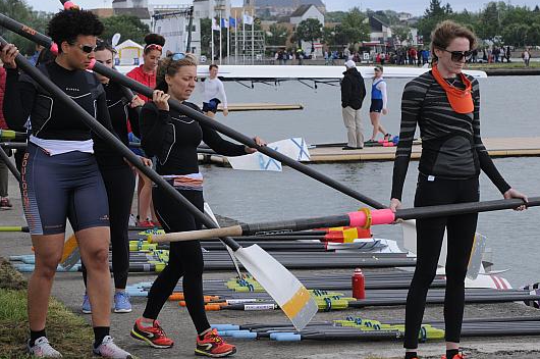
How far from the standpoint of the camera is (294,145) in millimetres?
9391

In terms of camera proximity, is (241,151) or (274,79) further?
(274,79)

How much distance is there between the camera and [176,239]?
223 inches

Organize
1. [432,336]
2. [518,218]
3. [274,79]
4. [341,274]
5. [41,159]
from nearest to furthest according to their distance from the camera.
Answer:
1. [41,159]
2. [432,336]
3. [341,274]
4. [518,218]
5. [274,79]

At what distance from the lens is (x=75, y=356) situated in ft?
20.3

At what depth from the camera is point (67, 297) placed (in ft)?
27.7

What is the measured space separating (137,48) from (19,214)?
5454 centimetres

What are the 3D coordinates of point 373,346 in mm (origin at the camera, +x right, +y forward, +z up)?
(678, 6955, -1092)

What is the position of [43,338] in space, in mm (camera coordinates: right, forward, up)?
(-1327, 6188, -927)

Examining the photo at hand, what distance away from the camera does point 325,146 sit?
2574 centimetres

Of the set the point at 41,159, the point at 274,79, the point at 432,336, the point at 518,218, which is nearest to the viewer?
the point at 41,159

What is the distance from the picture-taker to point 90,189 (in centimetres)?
607

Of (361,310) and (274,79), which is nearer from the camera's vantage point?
(361,310)

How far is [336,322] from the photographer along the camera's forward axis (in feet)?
24.3

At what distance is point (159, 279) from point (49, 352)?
1.01 meters

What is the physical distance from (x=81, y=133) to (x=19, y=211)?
309 inches

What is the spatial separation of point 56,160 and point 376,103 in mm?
19058

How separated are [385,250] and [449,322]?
510cm

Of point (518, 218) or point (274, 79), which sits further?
point (274, 79)

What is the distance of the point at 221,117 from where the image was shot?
46396mm

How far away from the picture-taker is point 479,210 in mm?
5861

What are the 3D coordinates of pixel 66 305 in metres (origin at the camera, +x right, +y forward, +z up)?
(-1.56, 8.10, -0.96)

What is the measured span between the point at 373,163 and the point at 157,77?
1588 centimetres
